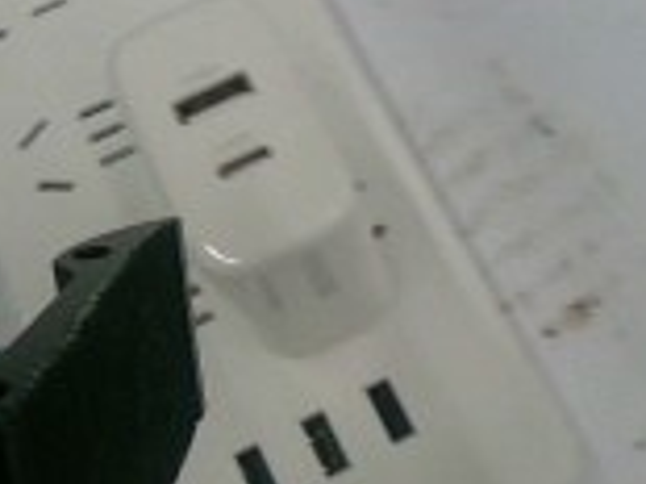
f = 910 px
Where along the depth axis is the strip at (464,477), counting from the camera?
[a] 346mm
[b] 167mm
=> [b] 167mm
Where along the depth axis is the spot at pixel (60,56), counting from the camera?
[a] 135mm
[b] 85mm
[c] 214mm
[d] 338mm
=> [c] 214mm
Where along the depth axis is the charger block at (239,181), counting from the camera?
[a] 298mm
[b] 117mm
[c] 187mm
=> [c] 187mm
